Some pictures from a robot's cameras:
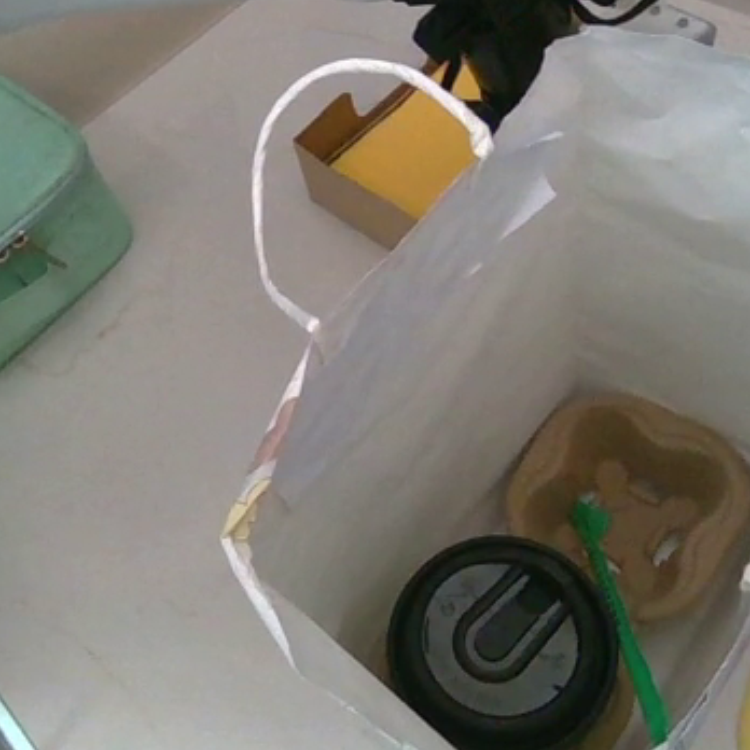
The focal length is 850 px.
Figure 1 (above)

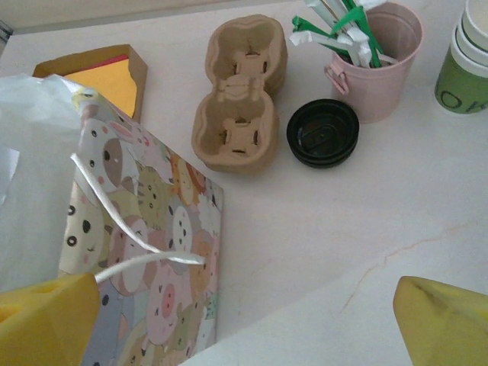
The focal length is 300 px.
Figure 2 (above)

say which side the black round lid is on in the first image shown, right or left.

right

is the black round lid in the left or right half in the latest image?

right

